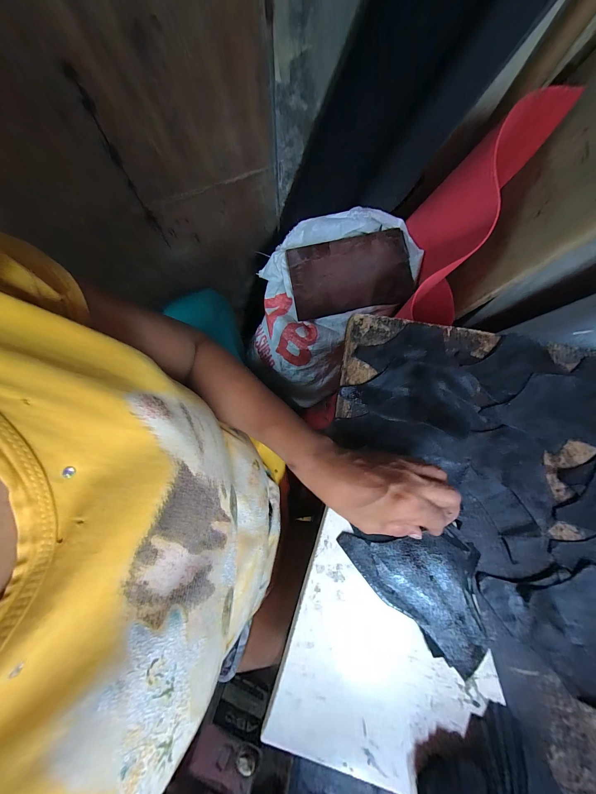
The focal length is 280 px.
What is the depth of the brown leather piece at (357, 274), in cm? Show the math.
Endpoints: (291, 287), (410, 265)
Actual size ≈ 29.3 cm
Apparent size = √((410 − 291)² + (287 − 265)²) = 121 px
Distance from the camera = focal length × actual size / apparent size = 280 × 29.3 / 121 = 67.8 cm
